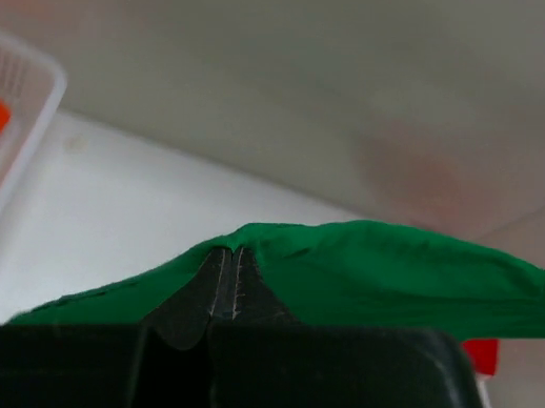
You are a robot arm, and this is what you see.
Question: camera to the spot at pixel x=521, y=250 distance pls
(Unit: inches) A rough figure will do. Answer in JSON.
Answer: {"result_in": 35}

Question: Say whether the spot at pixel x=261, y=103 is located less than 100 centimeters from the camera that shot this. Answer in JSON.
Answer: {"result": true}

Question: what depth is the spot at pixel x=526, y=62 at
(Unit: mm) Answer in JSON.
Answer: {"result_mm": 556}

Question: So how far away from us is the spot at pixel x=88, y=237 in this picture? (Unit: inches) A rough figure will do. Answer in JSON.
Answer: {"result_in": 21}

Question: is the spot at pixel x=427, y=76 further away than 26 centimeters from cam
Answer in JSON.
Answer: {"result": true}

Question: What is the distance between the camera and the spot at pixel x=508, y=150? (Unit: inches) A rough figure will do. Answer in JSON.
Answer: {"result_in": 28}

